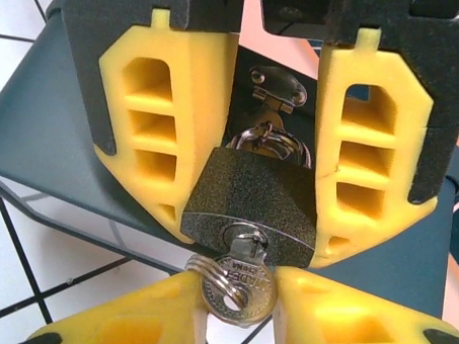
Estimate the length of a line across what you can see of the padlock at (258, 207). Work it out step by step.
True size ≈ 3.1 cm
Opposite edges: (192, 191), (316, 221)
Size in pixels = √((316 − 192)² + (221 − 191)²) = 128 px
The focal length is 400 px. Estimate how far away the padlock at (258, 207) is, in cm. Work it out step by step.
Depth = focal length × true size / size in pixels = 400 × 3.1 / 128 = 9.7 cm
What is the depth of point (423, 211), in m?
0.084
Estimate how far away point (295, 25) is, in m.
0.170
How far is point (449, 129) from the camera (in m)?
0.072
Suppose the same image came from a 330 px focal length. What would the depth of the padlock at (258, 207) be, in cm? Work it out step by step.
Depth = focal length × true size / size in pixels = 330 × 3.1 / 128 = 8.0 cm
